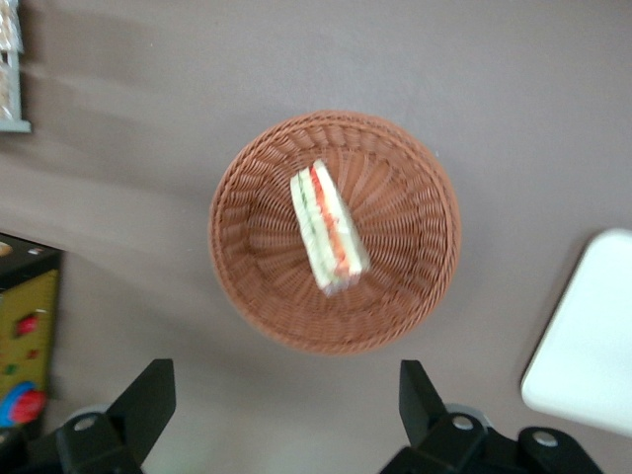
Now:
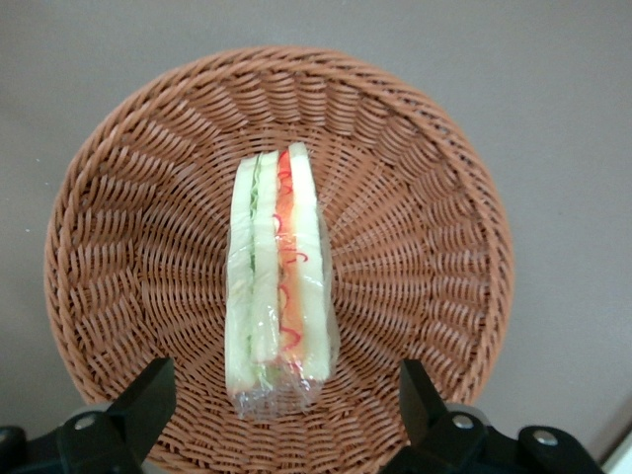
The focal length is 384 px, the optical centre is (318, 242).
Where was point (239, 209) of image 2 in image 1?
[298, 206]
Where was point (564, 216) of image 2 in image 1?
[491, 147]
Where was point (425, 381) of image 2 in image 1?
on the gripper
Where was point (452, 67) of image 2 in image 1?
[393, 81]
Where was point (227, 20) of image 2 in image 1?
[257, 100]
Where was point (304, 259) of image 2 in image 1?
[336, 221]
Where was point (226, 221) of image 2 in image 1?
[291, 212]
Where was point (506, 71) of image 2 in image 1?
[427, 72]
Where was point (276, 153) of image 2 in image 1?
[307, 169]
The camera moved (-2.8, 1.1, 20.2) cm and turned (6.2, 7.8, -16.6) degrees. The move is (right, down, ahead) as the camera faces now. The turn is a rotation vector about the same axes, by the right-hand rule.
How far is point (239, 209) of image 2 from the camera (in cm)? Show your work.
Same point in image 1: (298, 206)
Lens distortion: small
Corrected for the turn = (298, 206) rotated by (-6.2, -7.8, 16.6) degrees = (251, 235)
Parallax in y = 235 - 209 = 26 px
Pixels from centre = 235 - 242 = -7 px
Depth = (focal length * move down - pixels from centre * move ahead) / parallax = (384 * 1.1 - (-7) * 20.2) / 26 = (422.4 - (-141.4)) / 26 = 563.8 / 26 = 21.7 cm
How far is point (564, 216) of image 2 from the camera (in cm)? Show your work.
Same point in image 1: (491, 147)
Lens distortion: small
Corrected for the turn = (491, 147) rotated by (-6.2, -7.8, 16.6) degrees = (443, 236)
Parallax in x = 443 - 564 = -121 px
Pixels from centre = 443 - 318 = 125 px
Depth = (focal length * move right - pixels from centre * move ahead) / parallax = (384 * (-2.8) - 125 * 20.2) / (-121) = (-1075.2 - 2525) / (-121) = -3600.2 / (-121) = 29.8 cm
